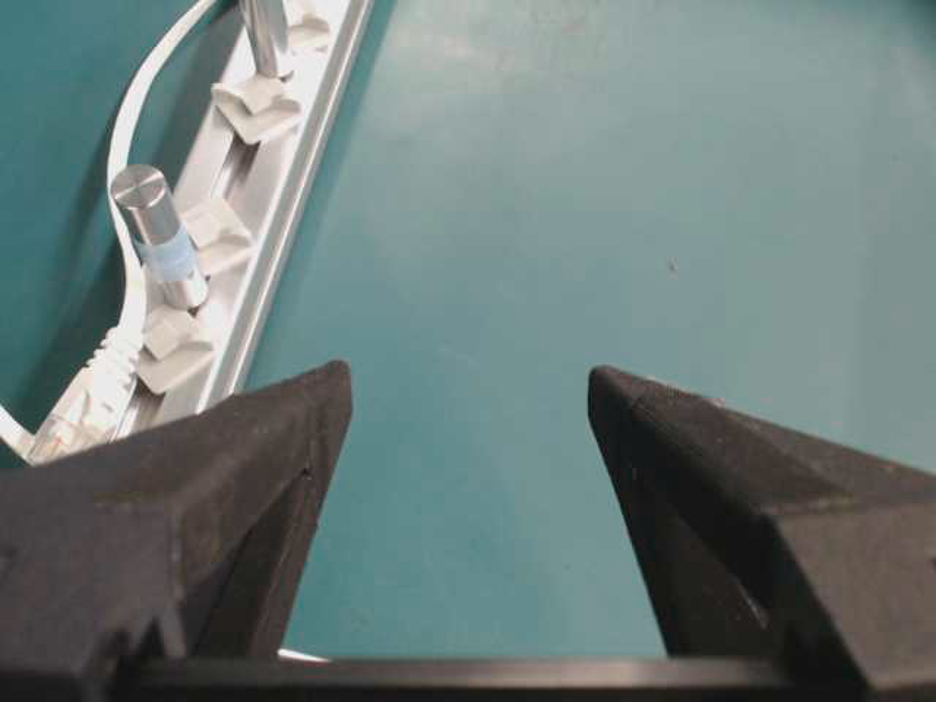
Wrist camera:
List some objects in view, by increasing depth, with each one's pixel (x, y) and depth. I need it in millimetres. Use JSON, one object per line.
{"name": "silver metal cylinder", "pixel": [142, 193], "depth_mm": 203}
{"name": "white ethernet cable", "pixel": [92, 407], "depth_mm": 218}
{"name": "silver metal cylinder", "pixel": [265, 21], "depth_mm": 262}
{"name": "aluminum rail", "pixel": [268, 185], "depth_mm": 267}

